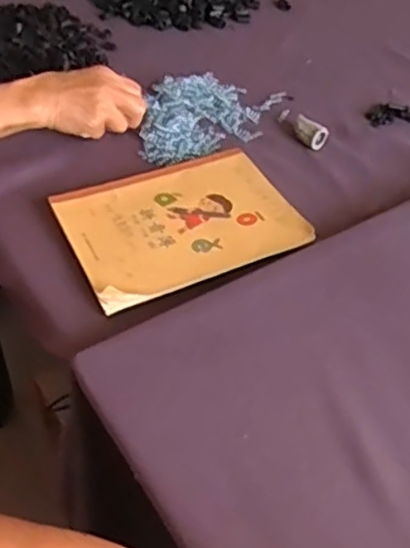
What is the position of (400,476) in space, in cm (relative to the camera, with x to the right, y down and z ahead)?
(13.2, 13.6, 44.1)

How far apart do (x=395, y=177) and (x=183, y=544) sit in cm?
46.1

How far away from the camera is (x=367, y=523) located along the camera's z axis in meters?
0.417

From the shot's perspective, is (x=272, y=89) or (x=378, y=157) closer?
(x=378, y=157)

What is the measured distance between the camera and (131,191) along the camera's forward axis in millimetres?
631

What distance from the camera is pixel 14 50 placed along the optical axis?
79.5 cm

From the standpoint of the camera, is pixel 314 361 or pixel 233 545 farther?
pixel 314 361

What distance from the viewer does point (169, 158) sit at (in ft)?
2.252

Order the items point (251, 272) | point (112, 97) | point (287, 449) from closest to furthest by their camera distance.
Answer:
point (287, 449), point (251, 272), point (112, 97)

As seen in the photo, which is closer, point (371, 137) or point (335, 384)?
point (335, 384)

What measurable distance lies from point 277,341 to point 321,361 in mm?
37

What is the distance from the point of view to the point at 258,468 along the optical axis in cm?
44.2

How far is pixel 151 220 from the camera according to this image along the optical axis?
1.988 feet

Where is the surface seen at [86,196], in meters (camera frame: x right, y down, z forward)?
(-0.114, -0.074, 0.619)

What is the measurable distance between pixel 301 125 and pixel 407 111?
14.7 centimetres

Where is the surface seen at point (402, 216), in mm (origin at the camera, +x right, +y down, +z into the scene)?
(184, -53, 609)

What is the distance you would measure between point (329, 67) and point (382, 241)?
0.359m

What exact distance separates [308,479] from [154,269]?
222 millimetres

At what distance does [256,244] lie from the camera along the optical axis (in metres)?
0.595

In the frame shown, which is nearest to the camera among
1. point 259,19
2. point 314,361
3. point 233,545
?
point 233,545

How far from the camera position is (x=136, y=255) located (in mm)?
576

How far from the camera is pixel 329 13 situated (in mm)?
963
